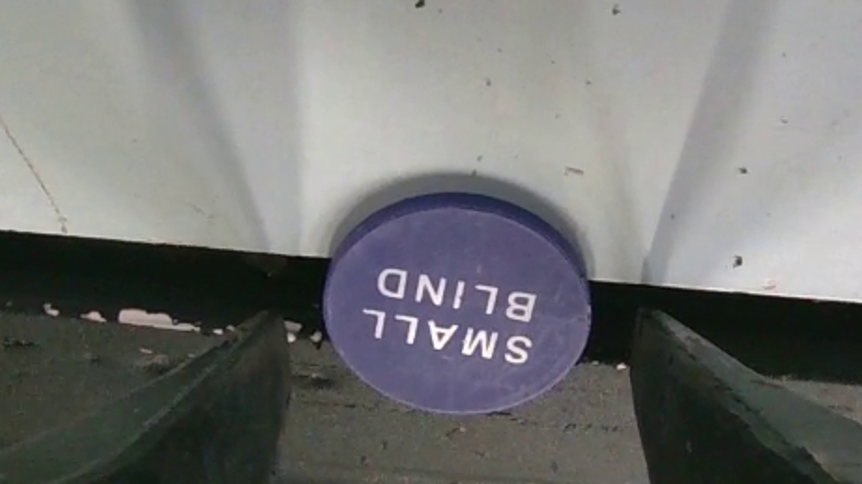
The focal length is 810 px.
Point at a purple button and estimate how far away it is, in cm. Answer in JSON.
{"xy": [455, 281], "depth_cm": 13.8}
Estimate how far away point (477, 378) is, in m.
0.149
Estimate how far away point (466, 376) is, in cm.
14.9
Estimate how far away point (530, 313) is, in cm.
14.0
